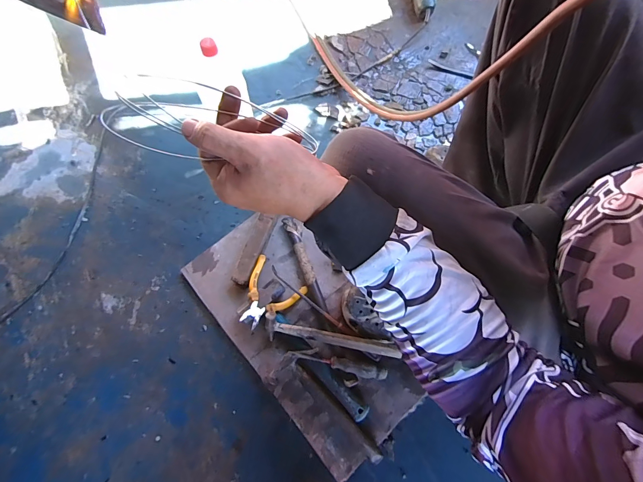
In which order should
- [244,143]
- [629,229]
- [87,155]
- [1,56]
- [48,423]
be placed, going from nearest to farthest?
1. [244,143]
2. [629,229]
3. [48,423]
4. [87,155]
5. [1,56]

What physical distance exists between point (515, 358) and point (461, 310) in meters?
0.064

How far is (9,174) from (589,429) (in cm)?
119.3

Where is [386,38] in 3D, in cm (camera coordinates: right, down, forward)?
(19.3, -59.9, 97.1)

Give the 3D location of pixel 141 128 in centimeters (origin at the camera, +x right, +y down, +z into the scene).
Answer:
(-46.8, -29.2, 85.8)

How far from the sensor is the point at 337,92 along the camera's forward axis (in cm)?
89.8

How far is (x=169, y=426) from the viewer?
2.173 feet

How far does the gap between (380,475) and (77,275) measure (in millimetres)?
799

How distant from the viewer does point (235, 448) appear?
2.128 feet

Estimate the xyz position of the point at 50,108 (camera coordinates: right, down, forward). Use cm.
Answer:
(-74.4, -36.5, 90.4)

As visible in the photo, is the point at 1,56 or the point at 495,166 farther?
the point at 1,56

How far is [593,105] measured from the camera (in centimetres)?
41.0

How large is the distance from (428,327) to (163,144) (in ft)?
2.739

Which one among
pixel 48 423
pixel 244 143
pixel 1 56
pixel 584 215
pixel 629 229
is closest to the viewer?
pixel 244 143

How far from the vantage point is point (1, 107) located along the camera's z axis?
91.9 centimetres

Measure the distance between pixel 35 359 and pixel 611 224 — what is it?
1.025 metres

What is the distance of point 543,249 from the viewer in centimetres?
36.7

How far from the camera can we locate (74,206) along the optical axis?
0.807 m

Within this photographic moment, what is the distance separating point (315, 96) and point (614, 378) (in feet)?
2.790

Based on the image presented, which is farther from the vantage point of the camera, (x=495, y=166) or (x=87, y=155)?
(x=87, y=155)

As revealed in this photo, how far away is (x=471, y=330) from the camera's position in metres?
0.271

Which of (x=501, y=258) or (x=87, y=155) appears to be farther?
(x=87, y=155)

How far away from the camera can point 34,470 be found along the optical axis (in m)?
0.660
